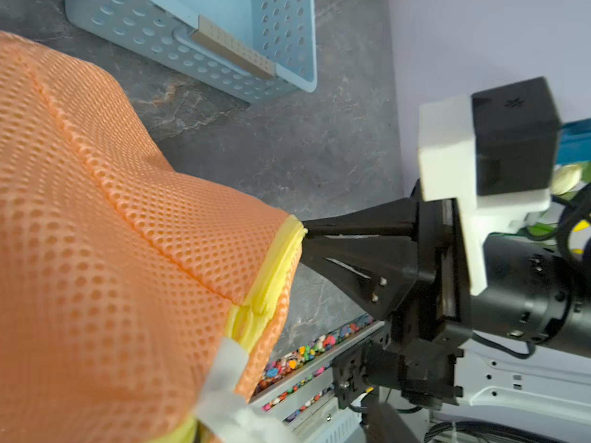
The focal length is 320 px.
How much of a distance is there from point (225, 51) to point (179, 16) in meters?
0.04

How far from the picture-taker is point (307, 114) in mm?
468

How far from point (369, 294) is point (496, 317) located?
0.07 m

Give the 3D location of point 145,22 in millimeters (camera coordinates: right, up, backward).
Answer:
(-106, 130, -227)

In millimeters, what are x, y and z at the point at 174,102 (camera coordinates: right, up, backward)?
(-111, 102, -295)

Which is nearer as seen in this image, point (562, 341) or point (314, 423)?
point (562, 341)

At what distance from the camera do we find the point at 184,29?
0.749 feet

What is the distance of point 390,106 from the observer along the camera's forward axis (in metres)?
0.73

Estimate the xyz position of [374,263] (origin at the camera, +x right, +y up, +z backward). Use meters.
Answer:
(0.042, -0.021, -0.173)

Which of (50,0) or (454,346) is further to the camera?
(50,0)

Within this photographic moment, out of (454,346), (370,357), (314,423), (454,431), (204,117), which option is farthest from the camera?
(454,431)

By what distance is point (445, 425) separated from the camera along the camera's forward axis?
736 mm

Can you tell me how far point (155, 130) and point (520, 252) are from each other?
0.902 ft

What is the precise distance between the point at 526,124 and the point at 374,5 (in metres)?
0.71

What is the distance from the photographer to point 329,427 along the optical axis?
0.44 m

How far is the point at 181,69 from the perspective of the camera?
29.0 cm

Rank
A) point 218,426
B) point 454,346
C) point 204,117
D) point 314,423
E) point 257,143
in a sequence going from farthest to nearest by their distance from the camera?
point 314,423, point 257,143, point 204,117, point 454,346, point 218,426

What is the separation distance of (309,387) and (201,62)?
380mm

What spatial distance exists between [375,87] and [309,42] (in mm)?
370

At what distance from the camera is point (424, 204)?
18.4 centimetres

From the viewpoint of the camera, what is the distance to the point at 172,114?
0.29 m

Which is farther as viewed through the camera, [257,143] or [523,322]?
[257,143]

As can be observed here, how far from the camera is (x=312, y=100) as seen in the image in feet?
1.57
